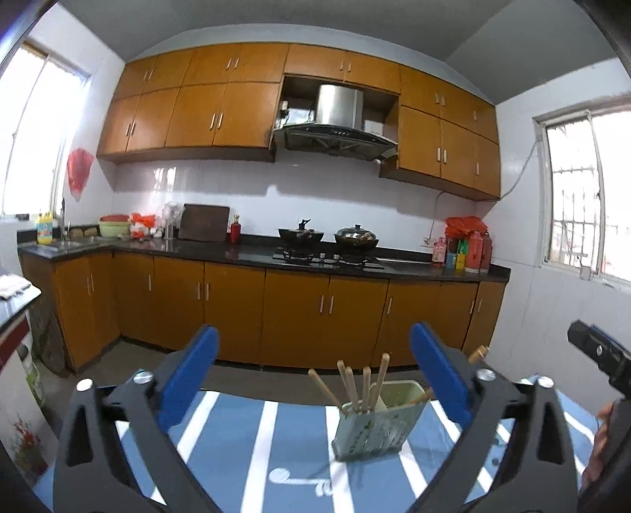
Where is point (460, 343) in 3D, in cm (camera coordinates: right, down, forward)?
(117.1, 70.3, 161.1)

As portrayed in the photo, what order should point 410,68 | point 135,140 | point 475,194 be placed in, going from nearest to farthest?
point 135,140 → point 410,68 → point 475,194

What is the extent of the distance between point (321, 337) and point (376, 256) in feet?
2.902

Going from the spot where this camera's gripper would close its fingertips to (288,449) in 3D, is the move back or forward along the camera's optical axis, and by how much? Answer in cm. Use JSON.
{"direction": "forward", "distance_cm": 19.6}

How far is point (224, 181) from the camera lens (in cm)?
183.2

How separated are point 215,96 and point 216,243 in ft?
3.698

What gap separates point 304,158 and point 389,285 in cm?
119.0

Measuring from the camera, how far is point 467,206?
2.056 m

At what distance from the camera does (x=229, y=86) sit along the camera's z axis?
137.7 centimetres

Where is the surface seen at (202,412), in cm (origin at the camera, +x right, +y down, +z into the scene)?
(-22.2, 31.0, 37.1)

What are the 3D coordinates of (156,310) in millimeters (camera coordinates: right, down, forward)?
(-1054, 364, 1349)

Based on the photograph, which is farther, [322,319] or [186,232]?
[186,232]

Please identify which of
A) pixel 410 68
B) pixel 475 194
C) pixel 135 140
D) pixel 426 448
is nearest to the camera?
pixel 426 448

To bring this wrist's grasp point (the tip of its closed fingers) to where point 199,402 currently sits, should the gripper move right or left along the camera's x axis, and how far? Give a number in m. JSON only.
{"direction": "left", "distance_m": 0.240}

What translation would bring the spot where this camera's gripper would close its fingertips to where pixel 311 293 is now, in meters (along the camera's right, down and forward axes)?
(-0.020, 0.185, 1.304)

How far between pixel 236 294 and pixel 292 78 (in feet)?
5.139

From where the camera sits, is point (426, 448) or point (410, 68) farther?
point (410, 68)

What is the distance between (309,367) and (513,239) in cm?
193.6

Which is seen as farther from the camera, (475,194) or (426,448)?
(475,194)

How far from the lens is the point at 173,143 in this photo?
140.3cm

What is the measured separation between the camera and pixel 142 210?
1780 millimetres

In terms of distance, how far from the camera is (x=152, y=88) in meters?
1.292

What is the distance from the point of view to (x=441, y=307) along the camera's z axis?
1.539 meters

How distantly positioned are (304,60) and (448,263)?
2.051 meters

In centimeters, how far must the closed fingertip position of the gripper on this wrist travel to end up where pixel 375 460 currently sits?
38.7

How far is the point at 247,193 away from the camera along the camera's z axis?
1.862 m

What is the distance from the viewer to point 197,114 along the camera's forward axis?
1387 mm
